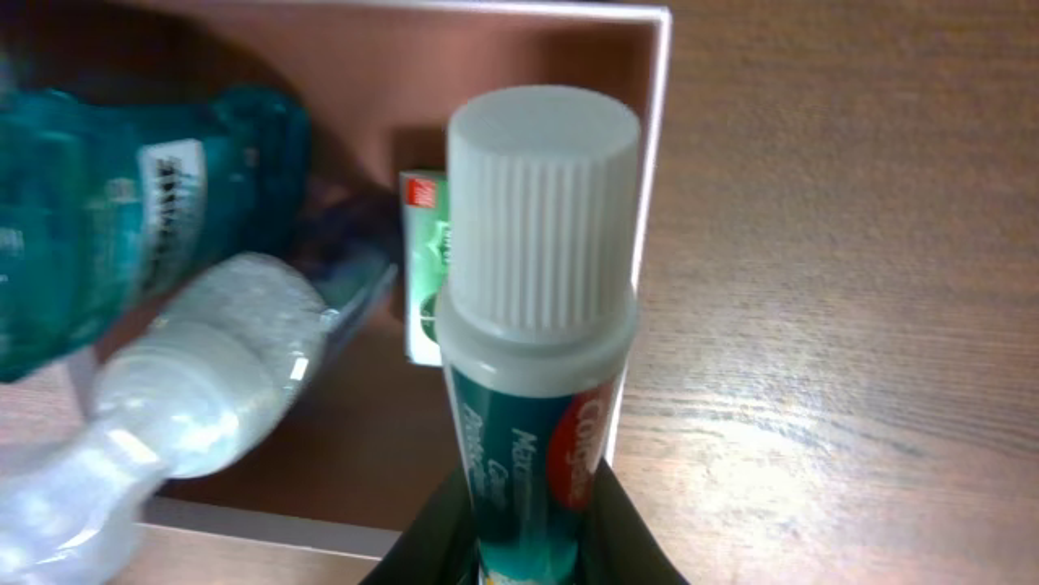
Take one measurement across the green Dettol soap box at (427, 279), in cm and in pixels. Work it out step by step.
Physical span ≈ 8.7 cm
Opposite edges: (424, 170), (430, 364)
Apparent span = √((430 − 424)² + (364 − 170)²) = 194 px
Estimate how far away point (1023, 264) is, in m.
0.22
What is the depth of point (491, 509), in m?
0.07
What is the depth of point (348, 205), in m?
0.24
